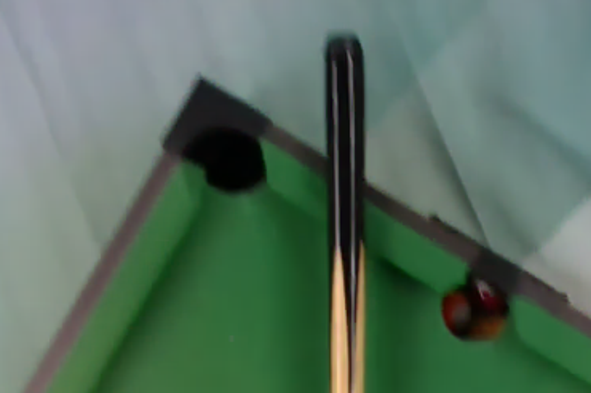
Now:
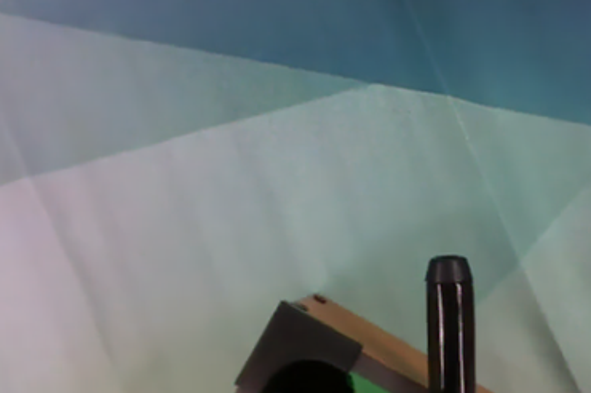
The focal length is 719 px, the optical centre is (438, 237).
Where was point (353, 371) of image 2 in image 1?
[262, 136]
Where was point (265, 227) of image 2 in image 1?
[194, 42]
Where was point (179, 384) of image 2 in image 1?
[118, 178]
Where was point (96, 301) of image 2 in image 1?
[44, 103]
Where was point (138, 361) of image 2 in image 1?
[81, 158]
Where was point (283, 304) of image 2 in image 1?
[201, 79]
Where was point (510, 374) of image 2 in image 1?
[406, 177]
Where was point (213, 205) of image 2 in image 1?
[147, 20]
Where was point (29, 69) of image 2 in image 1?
out of view
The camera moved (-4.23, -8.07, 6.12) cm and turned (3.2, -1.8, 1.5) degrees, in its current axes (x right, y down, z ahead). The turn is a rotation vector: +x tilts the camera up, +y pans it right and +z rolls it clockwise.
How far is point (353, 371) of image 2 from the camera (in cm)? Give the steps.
In image 1: (262, 136)
Lens distortion: small
With the camera's turn undone = (262, 136) rotated by (-3.2, 1.8, -1.5) degrees = (285, 182)
Disparity in y = 182 − 371 = -189 px
Pixels from centre = 182 − 237 = -55 px
Depth = (focal length × move down − pixels from centre × move ahead) / disparity = (719 × (-8.07) − (-55) × 6.12) / (-189) = (-5802.33 − (-336.6)) / (-189) = -5465.73 / (-189) = 28.9 cm
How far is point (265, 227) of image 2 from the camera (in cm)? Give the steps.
In image 1: (194, 42)
Lens distortion: small
With the camera's turn undone = (194, 42) rotated by (-3.2, 1.8, -1.5) degrees = (218, 92)
Disparity in y = 92 − 227 = -135 px
Pixels from centre = 92 − 237 = -145 px
Depth = (focal length × move down − pixels from centre × move ahead) / disparity = (719 × (-8.07) − (-145) × 6.12) / (-135) = (-5802.33 − (-887.4)) / (-135) = -4914.93 / (-135) = 36.4 cm
